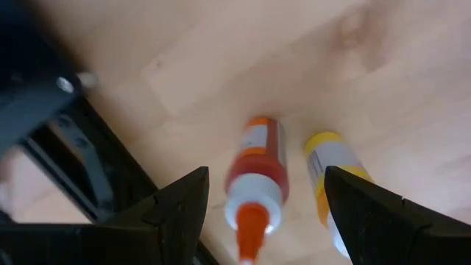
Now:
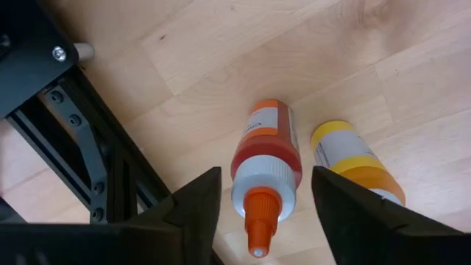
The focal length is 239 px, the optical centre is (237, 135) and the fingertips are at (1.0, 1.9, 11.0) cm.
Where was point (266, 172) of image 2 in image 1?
[255, 189]
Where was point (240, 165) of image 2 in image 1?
[233, 182]
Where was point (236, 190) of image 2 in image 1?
[229, 204]
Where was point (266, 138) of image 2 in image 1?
[255, 157]
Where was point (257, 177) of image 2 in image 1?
[248, 194]
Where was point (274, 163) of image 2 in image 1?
[262, 181]
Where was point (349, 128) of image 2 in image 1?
[338, 138]
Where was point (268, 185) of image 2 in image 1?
[257, 201]
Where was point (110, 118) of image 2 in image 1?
[114, 141]
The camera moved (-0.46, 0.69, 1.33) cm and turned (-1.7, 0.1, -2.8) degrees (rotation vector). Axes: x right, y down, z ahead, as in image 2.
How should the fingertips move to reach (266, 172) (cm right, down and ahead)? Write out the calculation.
Same point in image 1: (255, 189)
Lens distortion: small
Without the rotation = (255, 189) rotated by (1.7, -0.1, 2.8) degrees = (252, 182)
Disparity in x = 252 - 266 = -14 px
Pixels from centre = 252 - 237 = 15 px
Depth = (focal length * move right - pixels from centre * move ahead) / disparity = (239 * (-0.46) - 15 * 1.33) / (-14) = (-109.94 - 19.95) / (-14) = -129.89 / (-14) = 9.3 cm
Right of the camera = (x - centre x) * depth / focal length = (266 - 237) * 9.3 / 239 = 1.1 cm
Down from the camera = (y - centre y) * depth / focal length = (172 - 135) * 9.3 / 239 = 1.4 cm
From the fingertips = (right, down, depth) - fingertips = (1.1, 1.4, 9.3) - (1.0, 1.9, 11.0) = (0.1, -0.5, -1.7) cm
Is that point where the fingertips would close? yes
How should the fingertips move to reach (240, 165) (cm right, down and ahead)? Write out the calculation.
Same point in image 1: (233, 182)
Lens distortion: small
Without the rotation = (233, 182) rotated by (1.7, -0.1, 2.8) degrees = (230, 174)
Disparity in x = 230 - 240 = -10 px
Pixels from centre = 230 - 237 = -7 px
Depth = (focal length * move right - pixels from centre * move ahead) / disparity = (239 * (-0.46) - (-7) * 1.33) / (-10) = (-109.94 - (-9.31)) / (-10) = -100.63 / (-10) = 10.1 cm
Right of the camera = (x - centre x) * depth / focal length = (240 - 237) * 10.1 / 239 = 0.1 cm
Down from the camera = (y - centre y) * depth / focal length = (165 - 135) * 10.1 / 239 = 1.3 cm
From the fingertips = (right, down, depth) - fingertips = (0.1, 1.3, 10.1) - (1.0, 1.9, 11.0) = (-0.9, -0.6, -0.9) cm
Is that point where the fingertips would close? yes
